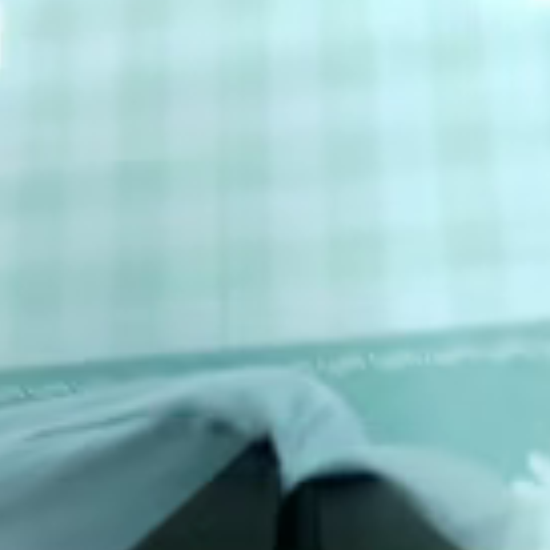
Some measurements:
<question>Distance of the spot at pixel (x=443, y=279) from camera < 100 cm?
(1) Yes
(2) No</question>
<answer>(1) Yes</answer>
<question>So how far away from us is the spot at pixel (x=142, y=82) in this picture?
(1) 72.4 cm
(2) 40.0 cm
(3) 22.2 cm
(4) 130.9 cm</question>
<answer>(1) 72.4 cm</answer>
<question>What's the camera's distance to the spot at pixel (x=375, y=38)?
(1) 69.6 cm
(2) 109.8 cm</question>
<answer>(1) 69.6 cm</answer>
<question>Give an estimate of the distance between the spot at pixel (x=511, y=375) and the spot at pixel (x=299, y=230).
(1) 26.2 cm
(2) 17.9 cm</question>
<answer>(2) 17.9 cm</answer>
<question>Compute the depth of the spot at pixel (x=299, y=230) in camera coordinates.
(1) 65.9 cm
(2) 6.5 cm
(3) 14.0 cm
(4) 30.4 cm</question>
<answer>(1) 65.9 cm</answer>
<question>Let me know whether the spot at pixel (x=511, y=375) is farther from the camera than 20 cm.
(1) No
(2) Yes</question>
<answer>(2) Yes</answer>
